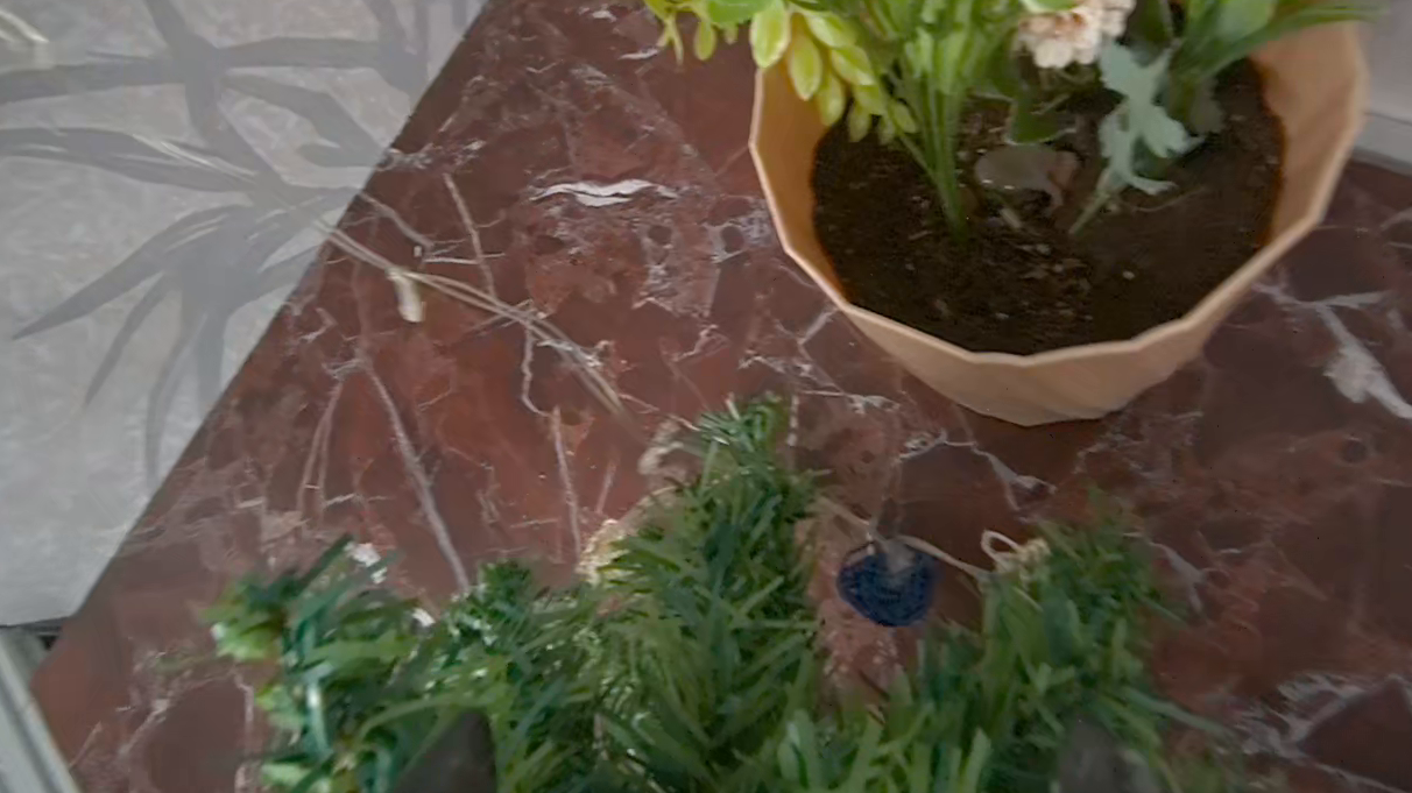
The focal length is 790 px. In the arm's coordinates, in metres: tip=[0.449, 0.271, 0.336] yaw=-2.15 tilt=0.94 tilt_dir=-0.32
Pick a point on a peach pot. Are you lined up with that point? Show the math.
Peach pot: at (1046, 376)
Going straight down, the gripper lands at: (1002, 700)
Offset right in the picture ≈ 0.038 m
Offset up in the picture ≈ 0.092 m
Picture right, in the arm's axes = (cos(yaw), sin(yaw)) = (cos(-2.15), sin(-2.15)) = (-0.547, -0.837)
Picture up, in the arm's axes = (-sin(yaw), cos(yaw)) = (0.837, -0.547)
Move = offset right * picture right + offset up * picture up = 0.038 * (-0.547, -0.837) + 0.092 * (0.837, -0.547) = (0.056, -0.082) m
Goal = tip + move = (0.449, 0.271) + (0.056, -0.082) = (0.505, 0.189) m
Length of the move = sqrt(0.056^2 + (-0.082)^2) = 0.099 m
Lined up (within 0.02 m)? 0.099 >= 0.02, so no
